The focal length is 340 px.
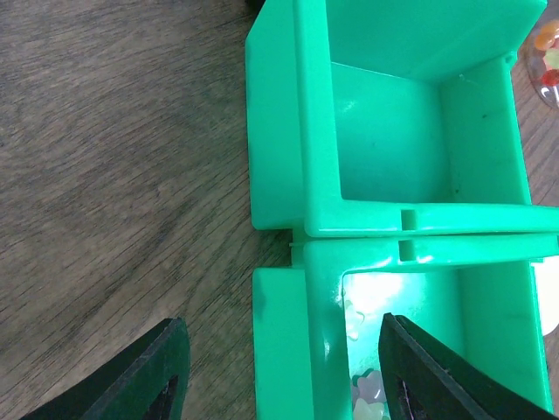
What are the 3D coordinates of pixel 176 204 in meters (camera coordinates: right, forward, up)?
(-0.049, 0.159, 0.004)

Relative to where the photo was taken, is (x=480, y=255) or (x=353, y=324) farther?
(x=353, y=324)

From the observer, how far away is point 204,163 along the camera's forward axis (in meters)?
0.167

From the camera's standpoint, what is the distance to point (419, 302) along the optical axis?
20.8 centimetres

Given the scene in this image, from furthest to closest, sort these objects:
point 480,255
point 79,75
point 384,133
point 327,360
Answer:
point 384,133 > point 79,75 > point 480,255 > point 327,360

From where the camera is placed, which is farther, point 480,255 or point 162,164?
point 162,164

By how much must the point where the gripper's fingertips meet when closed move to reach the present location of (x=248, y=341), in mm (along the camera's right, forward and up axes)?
(-17, 69, -27)

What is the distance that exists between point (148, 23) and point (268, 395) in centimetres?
18.2

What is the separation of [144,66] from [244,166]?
6.7cm

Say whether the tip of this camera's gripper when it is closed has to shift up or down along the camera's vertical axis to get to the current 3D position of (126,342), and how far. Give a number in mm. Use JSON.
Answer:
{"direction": "down", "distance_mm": 20}

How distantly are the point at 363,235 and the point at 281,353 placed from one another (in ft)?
0.203

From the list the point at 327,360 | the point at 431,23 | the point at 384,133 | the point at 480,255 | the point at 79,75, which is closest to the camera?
the point at 327,360

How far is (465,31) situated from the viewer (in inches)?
7.22

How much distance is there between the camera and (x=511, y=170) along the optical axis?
198 millimetres

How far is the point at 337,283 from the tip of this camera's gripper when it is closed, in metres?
0.021

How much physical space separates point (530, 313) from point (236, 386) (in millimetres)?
164

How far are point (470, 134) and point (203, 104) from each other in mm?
169

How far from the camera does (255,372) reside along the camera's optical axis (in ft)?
0.531

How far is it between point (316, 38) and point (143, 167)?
0.312 ft

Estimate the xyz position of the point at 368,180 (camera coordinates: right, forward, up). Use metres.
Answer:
(0.050, 0.203, 0.019)

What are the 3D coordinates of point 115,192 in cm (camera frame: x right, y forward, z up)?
(-7.3, 14.9, 0.9)

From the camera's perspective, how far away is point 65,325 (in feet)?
0.441

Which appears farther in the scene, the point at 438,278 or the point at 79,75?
the point at 438,278

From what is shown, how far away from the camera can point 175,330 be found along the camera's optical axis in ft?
0.275

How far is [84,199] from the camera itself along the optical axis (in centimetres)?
14.3

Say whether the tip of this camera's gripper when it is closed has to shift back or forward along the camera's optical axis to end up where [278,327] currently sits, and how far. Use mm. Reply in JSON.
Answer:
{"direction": "forward", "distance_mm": 41}

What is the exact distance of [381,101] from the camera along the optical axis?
21.5 cm
